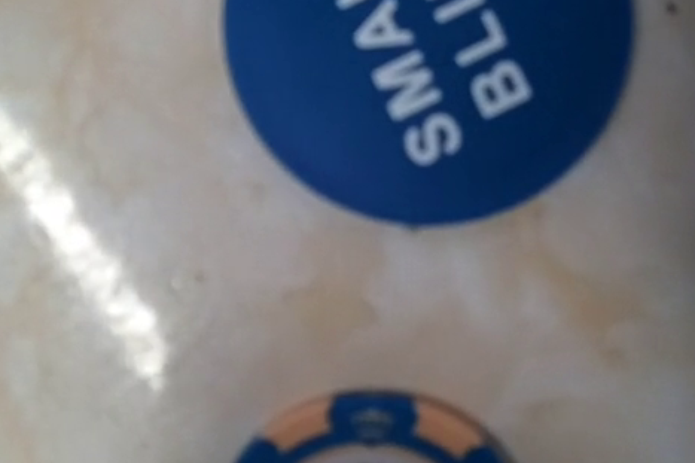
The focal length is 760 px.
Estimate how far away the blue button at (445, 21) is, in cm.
9.2
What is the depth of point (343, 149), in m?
0.089
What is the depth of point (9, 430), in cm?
9.7
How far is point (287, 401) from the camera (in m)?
0.094
